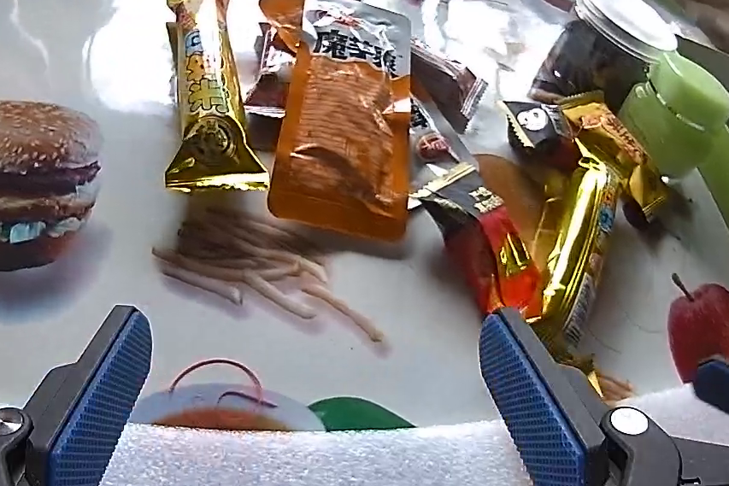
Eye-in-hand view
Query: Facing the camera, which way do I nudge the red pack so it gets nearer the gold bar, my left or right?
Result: Right
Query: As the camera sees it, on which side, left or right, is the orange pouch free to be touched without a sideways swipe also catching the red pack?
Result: Left
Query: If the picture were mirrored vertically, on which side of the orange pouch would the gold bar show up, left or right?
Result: Left
